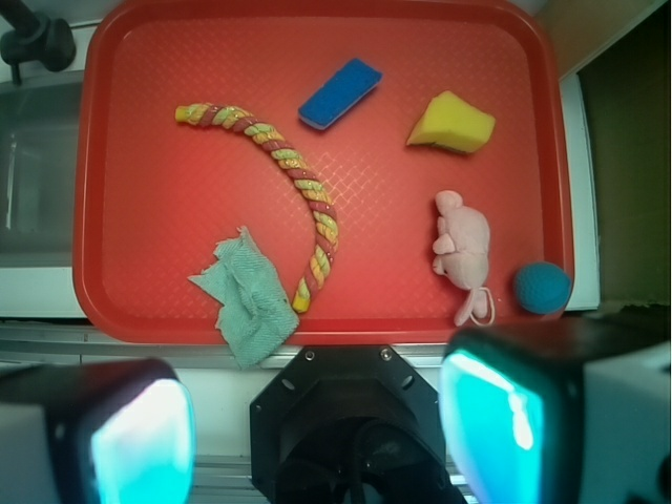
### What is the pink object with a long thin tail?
A plush toy mouse

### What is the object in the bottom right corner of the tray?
A blue ball

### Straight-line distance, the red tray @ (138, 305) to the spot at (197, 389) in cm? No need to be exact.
About 8 centimetres

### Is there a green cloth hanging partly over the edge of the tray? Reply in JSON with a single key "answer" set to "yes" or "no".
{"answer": "yes"}

